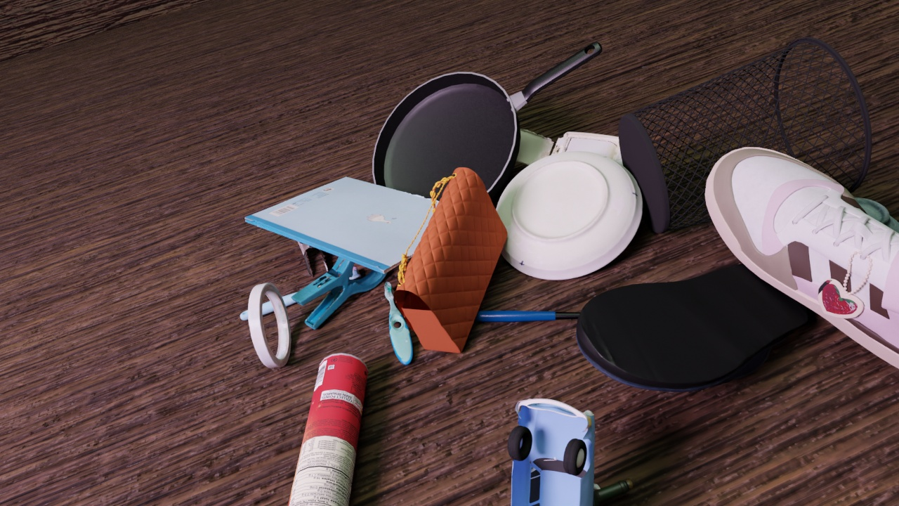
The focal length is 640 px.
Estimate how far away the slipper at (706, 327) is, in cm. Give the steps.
Edge pixels: (582, 354), (807, 309)
Actual span across the view ≈ 20.8 cm
Span in the image = √((807 - 582)² + (354 - 309)²) = 229 px
Depth = focal length × actual span / span in the image = 640 × 20.8 / 229 = 58.1 cm
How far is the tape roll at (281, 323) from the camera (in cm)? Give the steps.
Edge pixels: (261, 283), (277, 367)
Actual span across the view ≈ 9.4 cm
Span in the image = √((277 - 261)² + (367 - 283)²) = 86 px
Depth = focal length × actual span / span in the image = 640 × 9.4 / 86 = 70.0 cm
